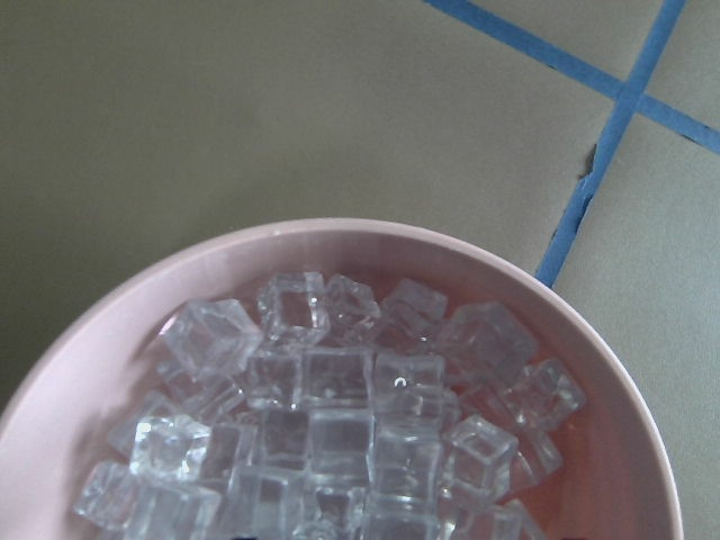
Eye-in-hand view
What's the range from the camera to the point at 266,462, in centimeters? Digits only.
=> 18.2
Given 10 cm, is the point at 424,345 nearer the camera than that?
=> no
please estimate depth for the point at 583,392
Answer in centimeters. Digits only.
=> 17.1
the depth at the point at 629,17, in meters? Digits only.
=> 0.252
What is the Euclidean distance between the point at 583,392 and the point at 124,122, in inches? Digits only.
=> 8.7
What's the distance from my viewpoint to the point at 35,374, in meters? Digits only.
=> 0.137
